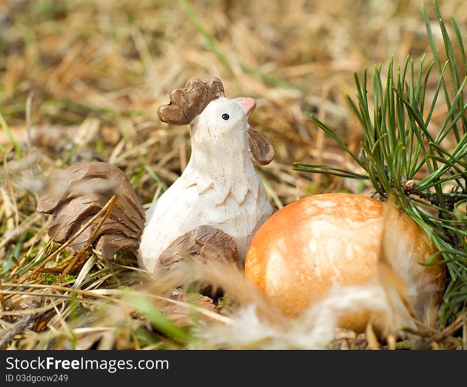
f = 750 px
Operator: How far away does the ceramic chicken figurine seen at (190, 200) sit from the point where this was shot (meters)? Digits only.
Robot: 0.21
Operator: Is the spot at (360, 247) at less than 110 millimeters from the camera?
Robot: no
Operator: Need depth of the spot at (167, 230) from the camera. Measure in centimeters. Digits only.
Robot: 21
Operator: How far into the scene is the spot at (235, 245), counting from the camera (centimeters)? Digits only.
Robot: 21
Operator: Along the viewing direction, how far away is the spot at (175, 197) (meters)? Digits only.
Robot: 0.22
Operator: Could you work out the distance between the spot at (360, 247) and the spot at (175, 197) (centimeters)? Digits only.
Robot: 6
